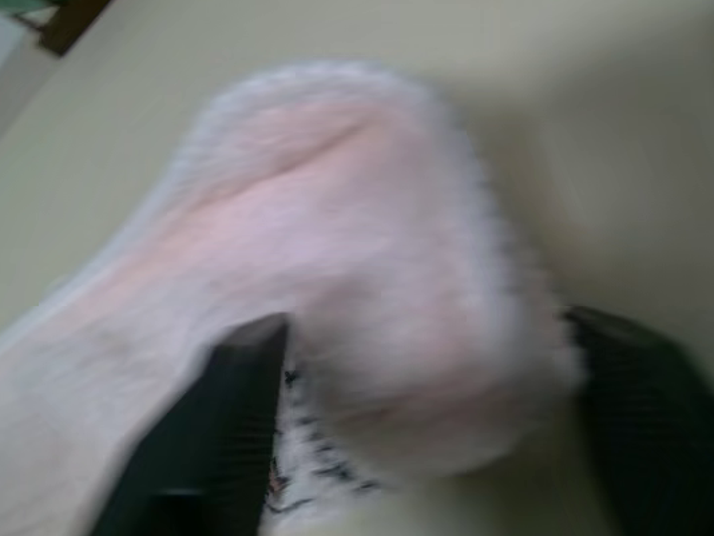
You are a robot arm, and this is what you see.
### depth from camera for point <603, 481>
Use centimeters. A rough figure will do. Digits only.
8

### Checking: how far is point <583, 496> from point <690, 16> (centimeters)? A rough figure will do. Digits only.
9

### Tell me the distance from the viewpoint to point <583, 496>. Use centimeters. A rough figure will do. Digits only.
8

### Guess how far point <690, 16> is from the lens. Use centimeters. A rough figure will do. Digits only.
10

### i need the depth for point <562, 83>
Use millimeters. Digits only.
113

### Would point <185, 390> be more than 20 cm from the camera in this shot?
no

